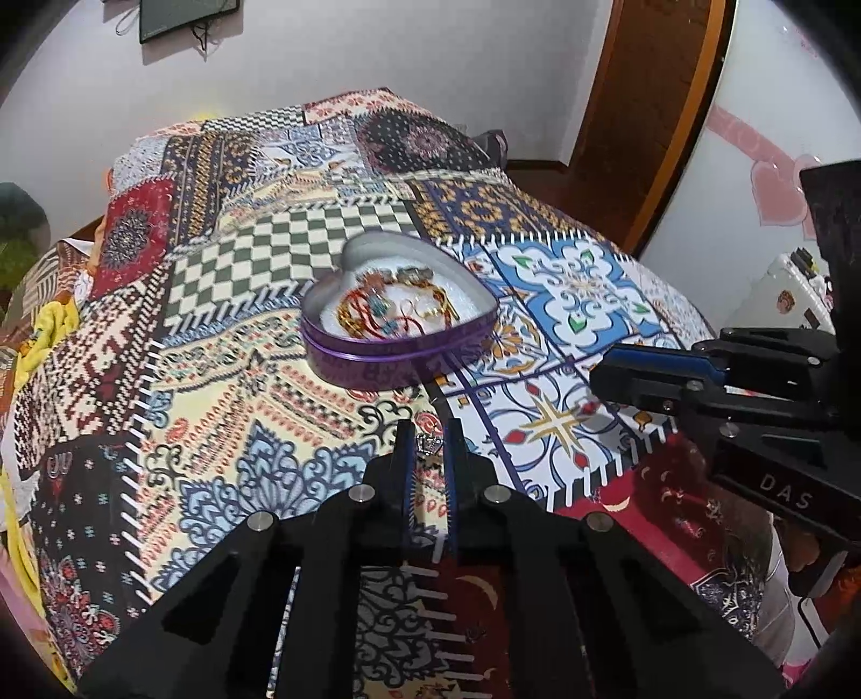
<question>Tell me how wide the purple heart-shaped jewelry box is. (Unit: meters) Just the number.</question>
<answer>0.084</answer>
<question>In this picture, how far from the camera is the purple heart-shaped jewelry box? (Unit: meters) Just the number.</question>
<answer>0.144</answer>
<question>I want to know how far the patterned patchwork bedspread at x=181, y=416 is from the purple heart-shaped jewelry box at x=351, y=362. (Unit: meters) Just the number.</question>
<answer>0.105</answer>
